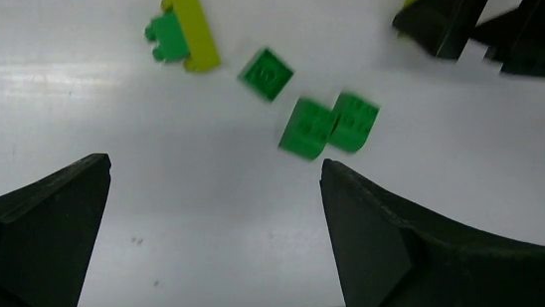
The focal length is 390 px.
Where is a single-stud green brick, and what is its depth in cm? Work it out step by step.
Location: (265, 74)
Edges: (250, 60), (282, 88)
Size in the image = sqrt((282 - 250)^2 + (88 - 60)^2) = 43 px
Real size ≈ 3.4 cm
Depth = focal length * real size / size in the image = 390 * 3.4 / 43 = 30.8 cm
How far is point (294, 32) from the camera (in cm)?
33.3
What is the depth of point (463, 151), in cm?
38.5
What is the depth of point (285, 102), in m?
0.335
